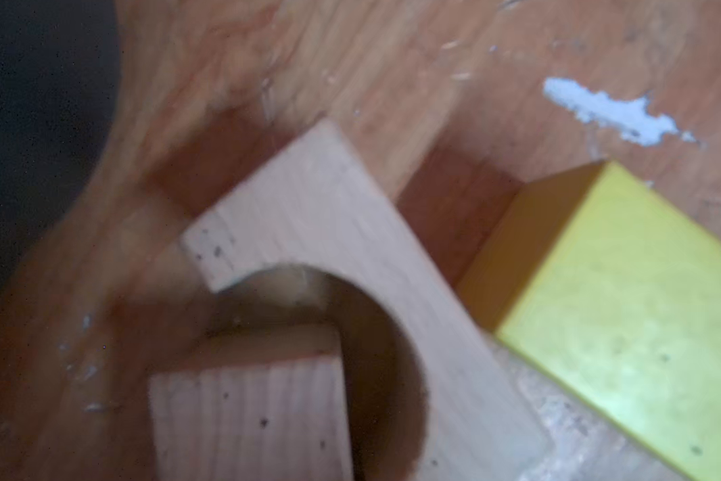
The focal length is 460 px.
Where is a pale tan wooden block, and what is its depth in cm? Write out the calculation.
Location: (249, 405)
Opposite edges: (157, 458), (349, 439)
Size in the image = sqrt((349 - 157)**2 + (458 - 439)**2) = 193 px
Physical size ~ 2.9 cm
Depth = focal length * physical size / size in the image = 460 * 2.9 / 193 = 6.9 cm
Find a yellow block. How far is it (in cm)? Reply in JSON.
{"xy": [600, 284], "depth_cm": 6.6}
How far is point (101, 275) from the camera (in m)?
0.095
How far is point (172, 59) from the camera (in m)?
0.091
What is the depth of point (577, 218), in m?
0.066
